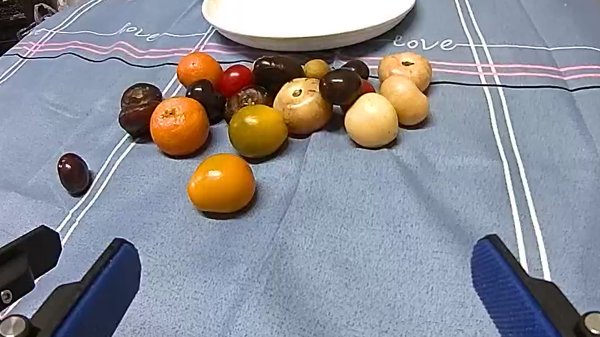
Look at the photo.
Taking horizontal pixel position as a number rising toward the right, does the red cherry tomato at (235, 79) score lower than the pale yellow round fruit at (372, 122)?

yes

Which way should a wrist camera swing, right or left, to re-center its view from the red cherry tomato at (235, 79) to the pale yellow round fruit at (372, 122)?

right

